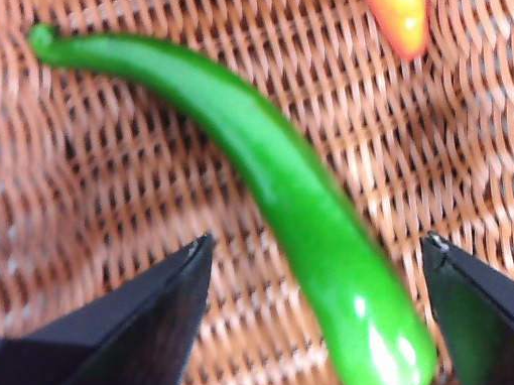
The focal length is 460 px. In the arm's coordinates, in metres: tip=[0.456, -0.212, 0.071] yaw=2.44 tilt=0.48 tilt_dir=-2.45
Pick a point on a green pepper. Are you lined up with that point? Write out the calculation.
Green pepper: at (292, 186)
Spot straight below the gripper: (319, 261)
Gap right in the picture ≈ -0.007 m
Gap up in the picture ≈ 0.021 m
Picture right, in the arm's axes = (cos(yaw), sin(yaw)) = (cos(2.44), sin(2.44)) = (-0.764, 0.645)
Picture up, in the arm's axes = (-sin(yaw), cos(yaw)) = (-0.645, -0.764)
Move = gap right × picture right + gap up × picture up = -0.007 × (-0.764, 0.645) + 0.021 × (-0.645, -0.764) = (-0.008, -0.021) m
Target = tip + move = (0.456, -0.212) + (-0.008, -0.021) = (0.448, -0.233) m
Length of the move = √((-0.008)² + (-0.021)²) = 0.022 m
Lined up (within 0.02 m)? 0.022 ≥ 0.02, so no
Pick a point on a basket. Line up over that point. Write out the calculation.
Basket: at (513, 115)
Spot straight below the gripper: (319, 261)
Gap right in the picture ≈ 0.063 m
Gap up in the picture ≈ 0.044 m
Picture right, in the arm's axes = (cos(yaw), sin(yaw)) = (cos(2.44), sin(2.44)) = (-0.764, 0.645)
Picture up, in the arm's axes = (-sin(yaw), cos(yaw)) = (-0.645, -0.764)
Move = gap right × picture right + gap up × picture up = 0.063 × (-0.764, 0.645) + 0.044 × (-0.645, -0.764) = (-0.077, 0.007) m
Target = tip + move = (0.456, -0.212) + (-0.077, 0.007) = (0.379, -0.205) m
Length of the move = √((-0.077)² + 0.007²) = 0.077 m
Already lined up (within 0.02 m)? 0.077 ≥ 0.02, so no
